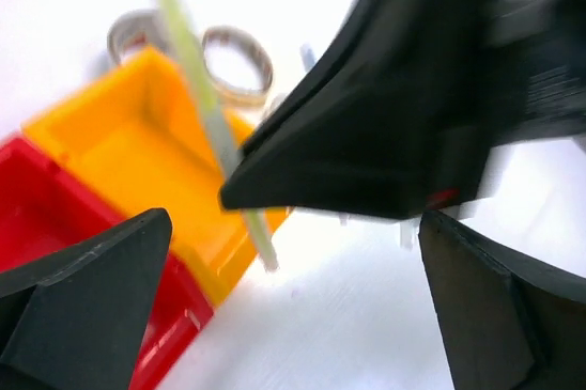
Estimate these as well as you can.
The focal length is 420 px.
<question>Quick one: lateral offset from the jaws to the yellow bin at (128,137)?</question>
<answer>15.9 cm to the left.</answer>
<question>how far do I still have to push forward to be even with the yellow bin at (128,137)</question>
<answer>Still 18.4 cm.</answer>
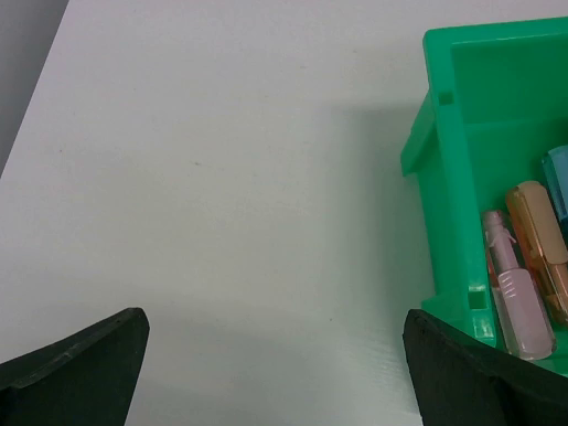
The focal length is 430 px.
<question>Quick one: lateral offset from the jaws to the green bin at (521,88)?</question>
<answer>13.1 cm to the right.</answer>
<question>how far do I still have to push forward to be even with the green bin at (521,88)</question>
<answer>Still 13.9 cm.</answer>
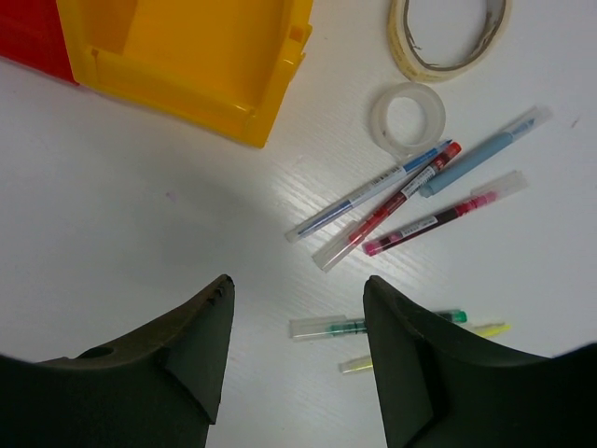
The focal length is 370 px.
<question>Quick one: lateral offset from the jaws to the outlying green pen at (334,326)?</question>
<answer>2.6 cm to the right.</answer>
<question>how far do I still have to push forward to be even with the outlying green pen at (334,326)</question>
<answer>Still 4.8 cm.</answer>
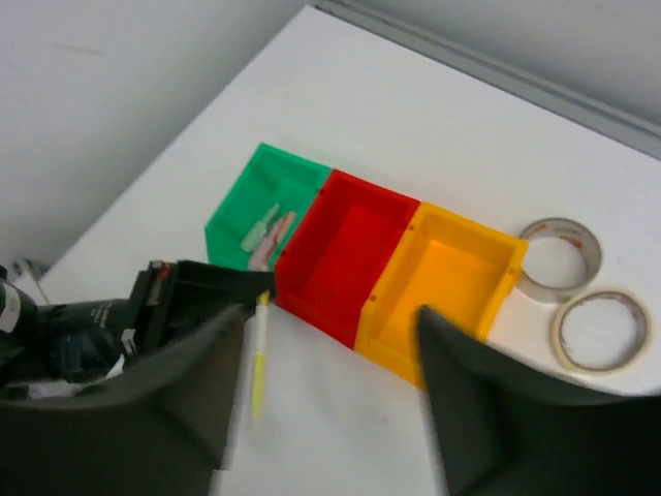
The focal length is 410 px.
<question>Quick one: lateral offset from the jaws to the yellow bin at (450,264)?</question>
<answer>14.2 cm to the right.</answer>
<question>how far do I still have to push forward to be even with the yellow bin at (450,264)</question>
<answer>Still 23.0 cm.</answer>
